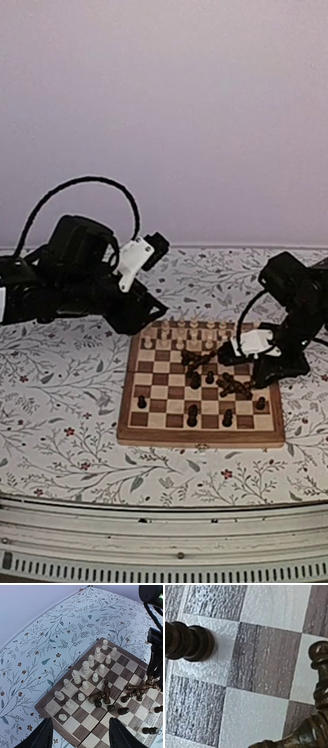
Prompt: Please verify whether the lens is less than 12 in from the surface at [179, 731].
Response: Yes

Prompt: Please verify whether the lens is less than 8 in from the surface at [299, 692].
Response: Yes

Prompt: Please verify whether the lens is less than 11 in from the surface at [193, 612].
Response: Yes

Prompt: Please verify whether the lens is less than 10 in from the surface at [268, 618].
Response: Yes

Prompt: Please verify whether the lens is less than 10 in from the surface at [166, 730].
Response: Yes

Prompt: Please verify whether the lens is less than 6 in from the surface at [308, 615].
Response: Yes

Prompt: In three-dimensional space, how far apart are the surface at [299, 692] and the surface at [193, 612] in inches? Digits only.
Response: 2.5

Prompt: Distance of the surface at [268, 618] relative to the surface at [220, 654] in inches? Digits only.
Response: 1.1

